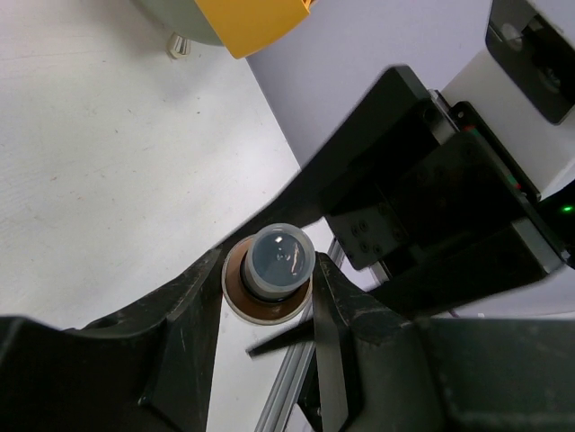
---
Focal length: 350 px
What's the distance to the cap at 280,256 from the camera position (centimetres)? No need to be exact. approximately 10 cm
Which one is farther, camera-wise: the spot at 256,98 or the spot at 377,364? the spot at 256,98
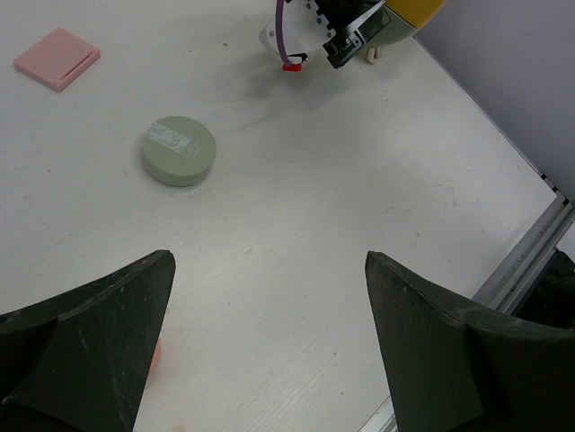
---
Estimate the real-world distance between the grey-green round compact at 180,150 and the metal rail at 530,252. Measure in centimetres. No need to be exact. approximately 53 cm
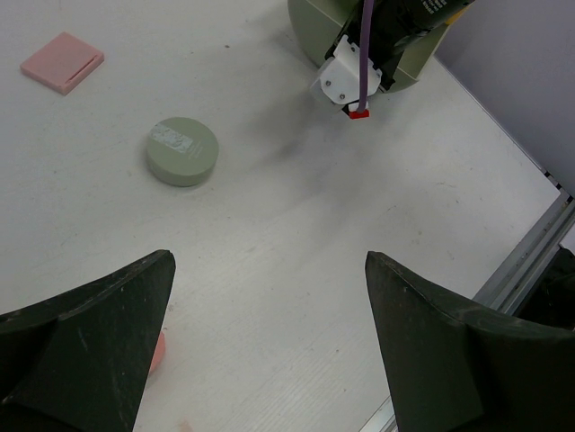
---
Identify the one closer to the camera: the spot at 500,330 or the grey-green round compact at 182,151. the spot at 500,330
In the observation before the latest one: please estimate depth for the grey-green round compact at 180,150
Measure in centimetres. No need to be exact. approximately 37 cm
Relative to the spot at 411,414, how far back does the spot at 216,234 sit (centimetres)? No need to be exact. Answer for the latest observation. approximately 28 cm
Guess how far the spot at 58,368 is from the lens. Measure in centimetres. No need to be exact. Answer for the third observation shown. approximately 8 cm
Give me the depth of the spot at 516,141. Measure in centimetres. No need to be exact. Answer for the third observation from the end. approximately 13 cm
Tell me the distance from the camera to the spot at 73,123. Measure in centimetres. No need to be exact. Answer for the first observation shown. approximately 28 cm
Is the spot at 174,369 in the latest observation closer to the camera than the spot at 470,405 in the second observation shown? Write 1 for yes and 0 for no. 0
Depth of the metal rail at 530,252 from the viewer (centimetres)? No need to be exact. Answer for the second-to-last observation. approximately 53 cm
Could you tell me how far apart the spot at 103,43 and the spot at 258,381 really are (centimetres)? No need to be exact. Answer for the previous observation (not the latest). approximately 43 cm
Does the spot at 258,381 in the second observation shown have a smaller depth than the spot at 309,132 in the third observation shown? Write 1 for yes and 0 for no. 1
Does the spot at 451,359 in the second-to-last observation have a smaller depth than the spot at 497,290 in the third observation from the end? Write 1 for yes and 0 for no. 1
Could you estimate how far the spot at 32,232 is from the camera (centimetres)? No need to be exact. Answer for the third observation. approximately 32 cm
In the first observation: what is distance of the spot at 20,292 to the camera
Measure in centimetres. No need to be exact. approximately 22 cm
